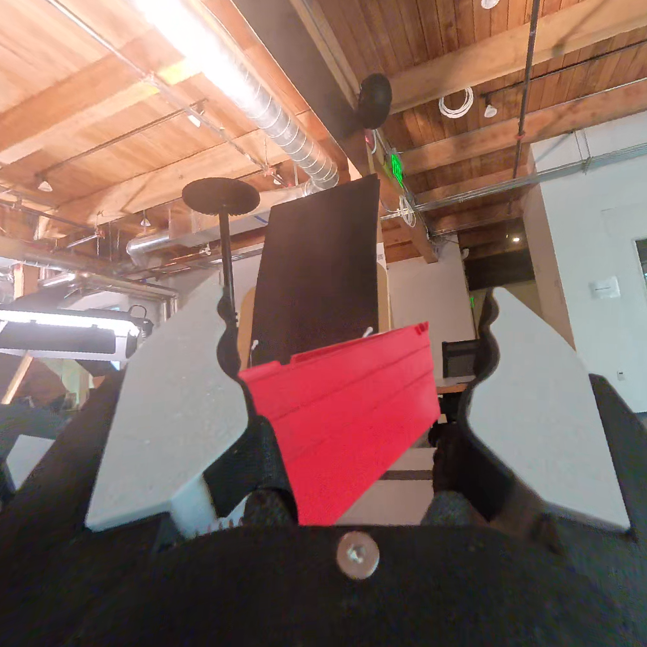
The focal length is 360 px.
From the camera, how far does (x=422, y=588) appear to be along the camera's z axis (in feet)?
0.156

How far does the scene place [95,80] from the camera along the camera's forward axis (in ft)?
9.447

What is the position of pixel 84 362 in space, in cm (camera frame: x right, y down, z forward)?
(-159.3, 24.0, 264.6)

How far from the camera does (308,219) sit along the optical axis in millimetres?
817

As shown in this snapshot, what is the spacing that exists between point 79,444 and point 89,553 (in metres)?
0.023

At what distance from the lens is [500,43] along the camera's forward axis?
2.720m

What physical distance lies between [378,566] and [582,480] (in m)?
0.040

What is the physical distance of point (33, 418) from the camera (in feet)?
0.693

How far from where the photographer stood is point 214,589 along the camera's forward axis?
50 millimetres

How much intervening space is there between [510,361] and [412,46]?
368.5 cm

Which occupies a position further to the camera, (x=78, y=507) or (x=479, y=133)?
(x=479, y=133)

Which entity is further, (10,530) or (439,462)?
(439,462)

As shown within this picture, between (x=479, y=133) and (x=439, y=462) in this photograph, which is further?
(x=479, y=133)

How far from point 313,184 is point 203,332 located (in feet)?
12.303

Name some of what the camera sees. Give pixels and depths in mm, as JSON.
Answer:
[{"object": "long strip light", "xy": [71, 318], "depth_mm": 957}, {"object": "silver duct", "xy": [290, 136], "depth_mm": 2694}, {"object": "toothed disc", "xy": [220, 197], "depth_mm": 2005}, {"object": "black board", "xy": [318, 267], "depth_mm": 750}, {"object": "red bin", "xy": [346, 402], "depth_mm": 241}]

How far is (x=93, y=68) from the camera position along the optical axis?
9.518ft

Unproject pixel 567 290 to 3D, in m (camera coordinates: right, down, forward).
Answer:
(2.951, -0.418, 4.027)

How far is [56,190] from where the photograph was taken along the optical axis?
4716 mm
